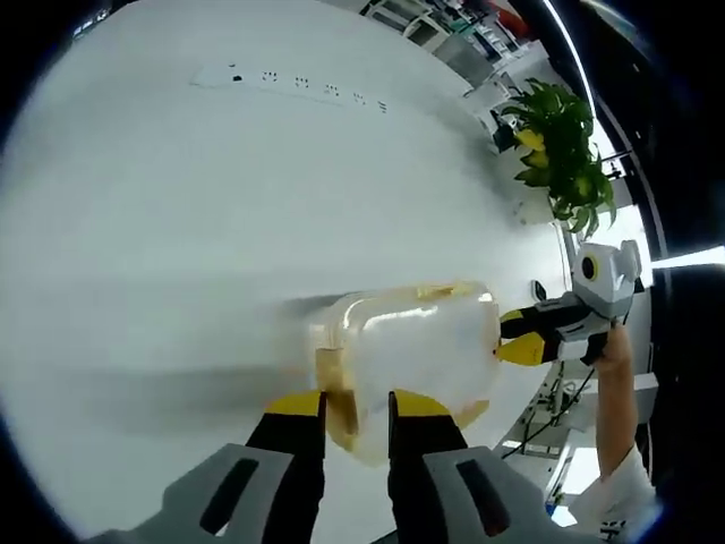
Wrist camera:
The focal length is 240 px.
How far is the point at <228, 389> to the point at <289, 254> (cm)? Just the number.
11.4
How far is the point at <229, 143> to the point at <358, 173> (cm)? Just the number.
13.5
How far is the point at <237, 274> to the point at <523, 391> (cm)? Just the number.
58.3
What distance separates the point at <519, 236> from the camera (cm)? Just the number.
49.1
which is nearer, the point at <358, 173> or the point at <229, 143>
point at <229, 143>
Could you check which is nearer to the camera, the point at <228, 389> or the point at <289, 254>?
point at <228, 389>
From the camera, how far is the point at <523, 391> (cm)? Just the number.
40.5
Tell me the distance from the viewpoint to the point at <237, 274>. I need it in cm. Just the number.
15.9
